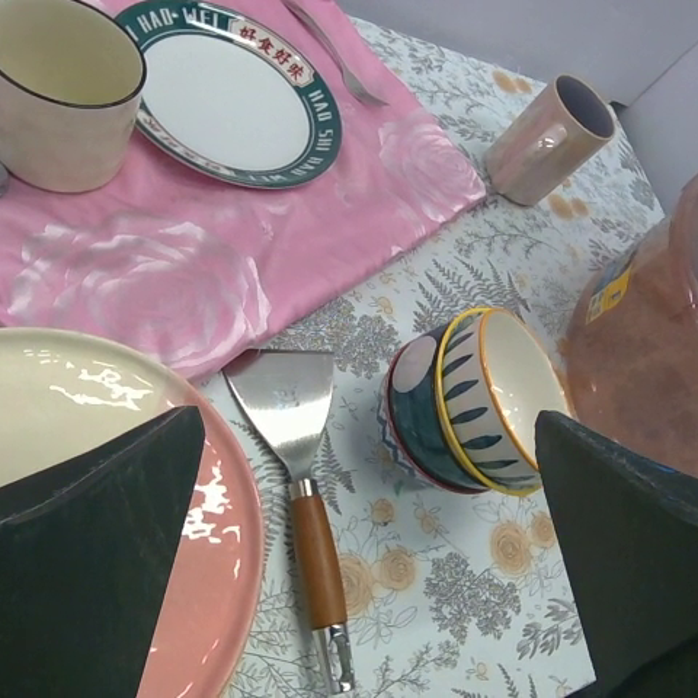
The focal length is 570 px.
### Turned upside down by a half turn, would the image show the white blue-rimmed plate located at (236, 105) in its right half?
yes

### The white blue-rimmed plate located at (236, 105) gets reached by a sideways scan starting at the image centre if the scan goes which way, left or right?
left

